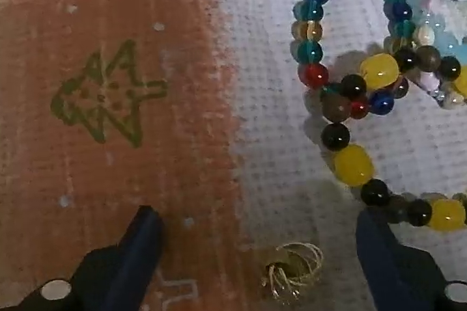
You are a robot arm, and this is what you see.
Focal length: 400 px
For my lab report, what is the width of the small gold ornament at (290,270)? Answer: I'd say 2.2 centimeters.
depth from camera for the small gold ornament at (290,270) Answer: Approximately 12.2 centimeters.
